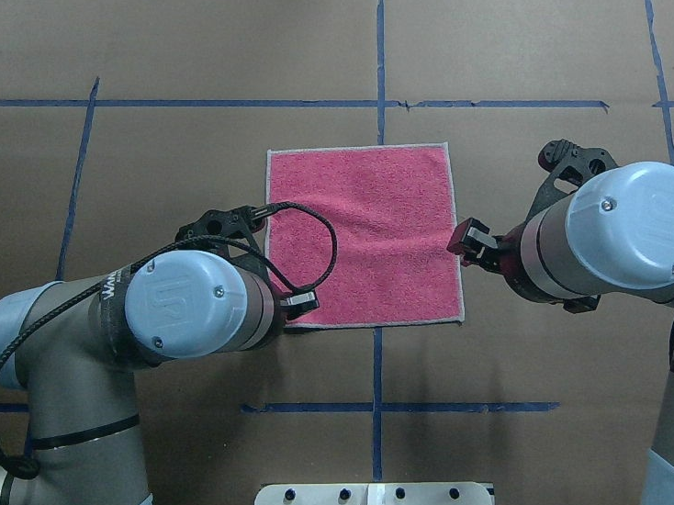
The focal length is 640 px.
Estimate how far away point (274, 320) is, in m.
0.61
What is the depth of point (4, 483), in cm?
45.9
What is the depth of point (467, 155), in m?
0.87
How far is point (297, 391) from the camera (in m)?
0.76
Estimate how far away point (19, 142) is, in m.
0.87
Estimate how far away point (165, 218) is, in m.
0.83
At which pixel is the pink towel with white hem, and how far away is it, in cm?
(365, 227), 82.9 cm
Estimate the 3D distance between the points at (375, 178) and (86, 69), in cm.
44.3
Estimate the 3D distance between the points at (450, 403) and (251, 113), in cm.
46.4
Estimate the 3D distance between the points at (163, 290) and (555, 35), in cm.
69.2
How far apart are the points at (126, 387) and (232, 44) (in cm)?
56.8
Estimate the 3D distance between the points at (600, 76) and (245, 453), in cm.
68.0
